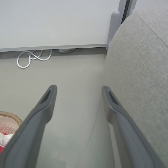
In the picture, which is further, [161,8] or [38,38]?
[38,38]

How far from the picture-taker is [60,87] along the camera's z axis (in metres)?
0.527

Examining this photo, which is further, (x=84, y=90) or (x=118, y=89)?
(x=84, y=90)

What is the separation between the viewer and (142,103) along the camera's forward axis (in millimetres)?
147

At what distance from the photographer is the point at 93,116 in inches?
17.18

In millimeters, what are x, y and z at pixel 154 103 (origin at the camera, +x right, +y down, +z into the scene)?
(80, 22, 130)

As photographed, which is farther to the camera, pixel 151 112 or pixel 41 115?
pixel 151 112

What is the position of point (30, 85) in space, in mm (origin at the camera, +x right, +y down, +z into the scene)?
(-253, 5, 534)

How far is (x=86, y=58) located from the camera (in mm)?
668

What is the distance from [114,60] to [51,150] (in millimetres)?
333

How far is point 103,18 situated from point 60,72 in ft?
1.084

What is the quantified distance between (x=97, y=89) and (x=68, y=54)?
0.312 m

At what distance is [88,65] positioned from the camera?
2.057 ft

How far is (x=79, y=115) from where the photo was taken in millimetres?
440

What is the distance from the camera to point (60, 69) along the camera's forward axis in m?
0.605

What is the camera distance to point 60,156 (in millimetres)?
350

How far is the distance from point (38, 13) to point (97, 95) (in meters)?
0.440
